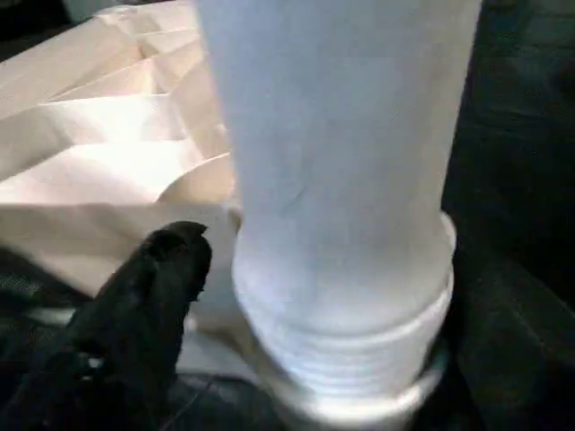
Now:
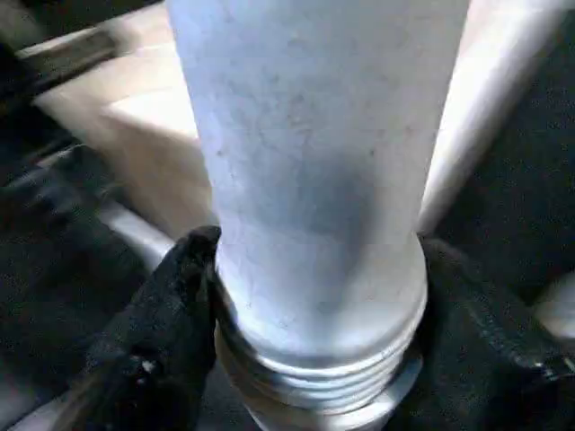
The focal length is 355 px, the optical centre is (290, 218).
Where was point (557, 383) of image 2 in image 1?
on the gripper
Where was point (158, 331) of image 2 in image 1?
on the gripper
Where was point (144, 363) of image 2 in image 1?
on the gripper
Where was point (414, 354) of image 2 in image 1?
on the gripper
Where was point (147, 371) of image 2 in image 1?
on the gripper
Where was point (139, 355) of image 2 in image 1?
on the gripper
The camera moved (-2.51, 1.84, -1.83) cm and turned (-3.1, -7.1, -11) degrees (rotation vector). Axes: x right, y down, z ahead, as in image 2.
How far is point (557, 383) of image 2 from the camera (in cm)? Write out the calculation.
In image 1: it moves with the camera, so can't triangulate
Depth by eye ≈ 5.3 cm
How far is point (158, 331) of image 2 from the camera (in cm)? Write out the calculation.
In image 1: it moves with the camera, so can't triangulate
Depth by eye ≈ 6.1 cm
